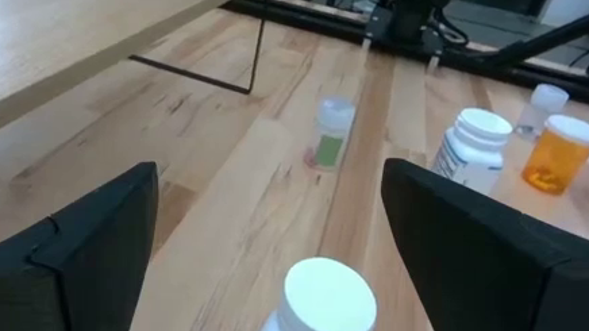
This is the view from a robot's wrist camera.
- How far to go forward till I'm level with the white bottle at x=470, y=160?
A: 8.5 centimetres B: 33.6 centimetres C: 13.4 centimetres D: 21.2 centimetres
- D
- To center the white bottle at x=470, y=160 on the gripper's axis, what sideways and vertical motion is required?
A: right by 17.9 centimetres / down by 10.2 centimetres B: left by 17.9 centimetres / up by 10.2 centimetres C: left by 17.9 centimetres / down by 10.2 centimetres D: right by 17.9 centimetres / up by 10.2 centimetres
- A
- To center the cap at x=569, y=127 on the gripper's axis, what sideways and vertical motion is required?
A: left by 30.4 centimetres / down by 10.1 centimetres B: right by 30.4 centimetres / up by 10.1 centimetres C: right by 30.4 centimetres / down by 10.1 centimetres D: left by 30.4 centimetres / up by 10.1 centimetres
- C
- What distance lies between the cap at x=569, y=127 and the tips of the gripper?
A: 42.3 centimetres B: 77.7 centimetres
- A
